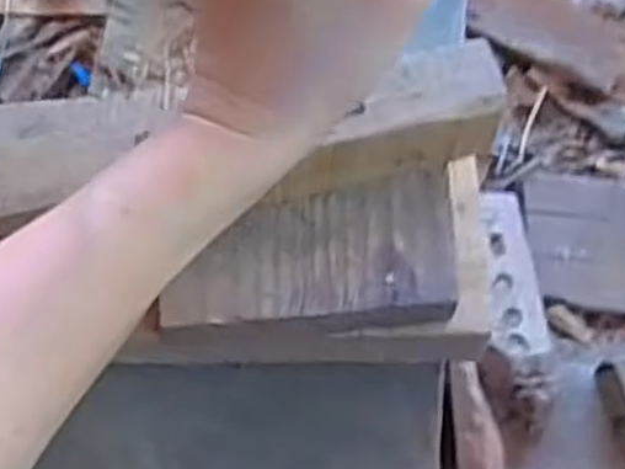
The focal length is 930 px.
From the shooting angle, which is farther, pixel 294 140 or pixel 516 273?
pixel 516 273

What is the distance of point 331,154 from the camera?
43.2 cm

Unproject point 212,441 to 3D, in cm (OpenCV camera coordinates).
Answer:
(-5.3, 10.8, 50.3)

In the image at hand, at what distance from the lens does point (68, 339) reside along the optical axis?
0.248 meters

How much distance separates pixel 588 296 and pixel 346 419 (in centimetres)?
22.2

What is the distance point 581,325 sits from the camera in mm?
636

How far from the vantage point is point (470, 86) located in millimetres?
424

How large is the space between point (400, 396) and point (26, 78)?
1.250ft

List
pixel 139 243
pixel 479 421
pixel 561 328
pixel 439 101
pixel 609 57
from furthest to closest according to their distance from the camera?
pixel 609 57 → pixel 561 328 → pixel 479 421 → pixel 439 101 → pixel 139 243

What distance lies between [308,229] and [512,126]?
0.305m

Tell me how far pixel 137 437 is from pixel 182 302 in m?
0.108

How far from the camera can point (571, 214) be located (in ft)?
2.140

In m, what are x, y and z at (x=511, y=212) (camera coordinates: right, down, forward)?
(0.136, -0.016, 0.646)

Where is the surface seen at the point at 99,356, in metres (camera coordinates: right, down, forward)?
(-0.059, 0.033, 0.259)

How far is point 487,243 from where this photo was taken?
630 mm

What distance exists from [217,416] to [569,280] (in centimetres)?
27.0

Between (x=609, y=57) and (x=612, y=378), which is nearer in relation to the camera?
(x=612, y=378)

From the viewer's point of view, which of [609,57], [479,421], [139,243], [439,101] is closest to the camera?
[139,243]

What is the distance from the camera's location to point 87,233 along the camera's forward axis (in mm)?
247

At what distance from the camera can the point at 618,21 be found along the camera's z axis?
73.0 centimetres

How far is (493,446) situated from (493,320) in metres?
0.075

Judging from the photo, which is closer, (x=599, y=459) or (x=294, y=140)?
(x=294, y=140)

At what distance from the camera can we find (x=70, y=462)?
0.503 metres
